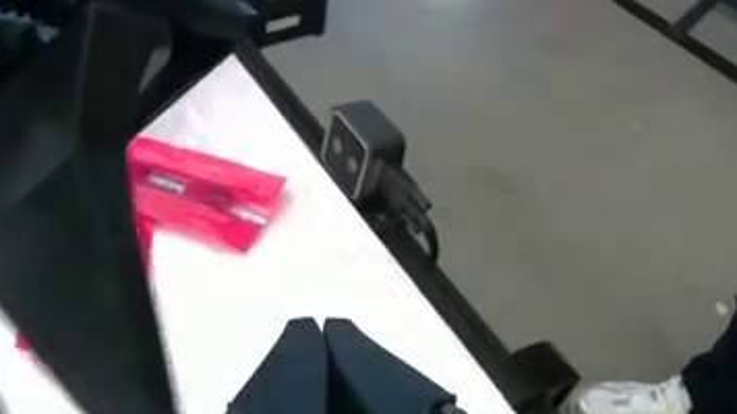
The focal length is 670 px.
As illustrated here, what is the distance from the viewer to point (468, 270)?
1.497 m

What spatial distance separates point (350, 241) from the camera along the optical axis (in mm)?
394

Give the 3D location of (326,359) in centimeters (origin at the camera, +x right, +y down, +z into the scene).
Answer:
(-0.6, 2.0, 8.9)

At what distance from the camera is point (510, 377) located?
342 mm

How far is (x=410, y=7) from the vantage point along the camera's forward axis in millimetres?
2204

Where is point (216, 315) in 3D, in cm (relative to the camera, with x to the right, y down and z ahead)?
(-8.1, 5.8, 34.8)

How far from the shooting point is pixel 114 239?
0.354ft

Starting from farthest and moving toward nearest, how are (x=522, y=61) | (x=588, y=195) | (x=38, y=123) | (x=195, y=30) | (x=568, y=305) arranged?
(x=522, y=61), (x=588, y=195), (x=568, y=305), (x=195, y=30), (x=38, y=123)

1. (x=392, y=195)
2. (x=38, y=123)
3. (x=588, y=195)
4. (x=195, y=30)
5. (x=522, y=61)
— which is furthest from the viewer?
(x=522, y=61)

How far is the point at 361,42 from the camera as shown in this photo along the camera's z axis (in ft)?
6.726

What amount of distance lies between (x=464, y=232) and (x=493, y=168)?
236mm

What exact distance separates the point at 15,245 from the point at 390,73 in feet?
6.189

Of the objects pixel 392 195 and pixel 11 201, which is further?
pixel 392 195

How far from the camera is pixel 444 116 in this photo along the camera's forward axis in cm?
184.6

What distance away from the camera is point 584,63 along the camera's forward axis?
2.078m

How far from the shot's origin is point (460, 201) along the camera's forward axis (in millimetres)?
1632

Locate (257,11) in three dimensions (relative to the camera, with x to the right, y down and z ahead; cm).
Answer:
(-13.2, -22.8, 78.8)

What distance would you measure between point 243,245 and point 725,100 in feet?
6.433

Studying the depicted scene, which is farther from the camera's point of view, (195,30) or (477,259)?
(477,259)

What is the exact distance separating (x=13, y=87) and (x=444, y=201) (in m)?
1.532

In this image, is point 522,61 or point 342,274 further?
point 522,61

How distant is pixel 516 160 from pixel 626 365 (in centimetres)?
58.2

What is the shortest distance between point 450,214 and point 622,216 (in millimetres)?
397
